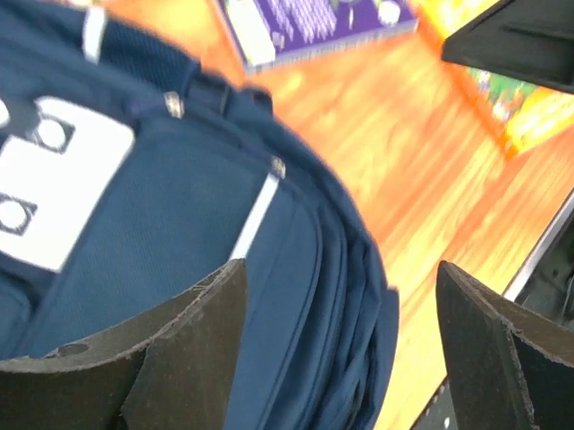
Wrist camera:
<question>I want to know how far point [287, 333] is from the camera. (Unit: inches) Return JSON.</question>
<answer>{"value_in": 12.1}</answer>
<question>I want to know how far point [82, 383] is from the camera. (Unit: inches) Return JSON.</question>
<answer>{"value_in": 2.3}</answer>
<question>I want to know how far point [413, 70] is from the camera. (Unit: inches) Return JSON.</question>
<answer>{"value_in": 17.9}</answer>
